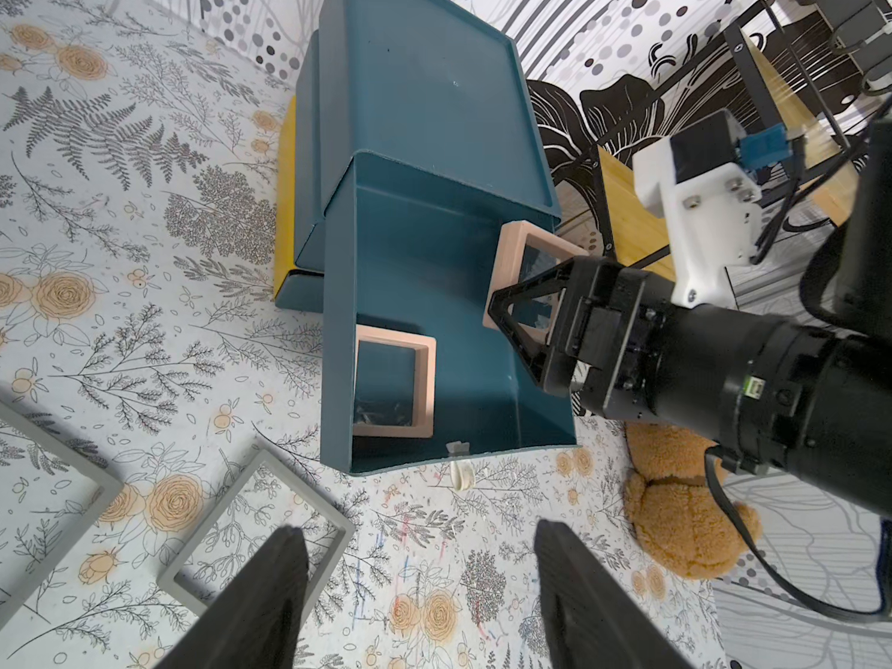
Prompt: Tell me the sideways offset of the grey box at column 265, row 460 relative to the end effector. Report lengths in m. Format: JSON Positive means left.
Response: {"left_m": 0.127}

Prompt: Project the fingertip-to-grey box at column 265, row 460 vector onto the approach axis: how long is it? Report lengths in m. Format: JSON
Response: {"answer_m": 0.192}

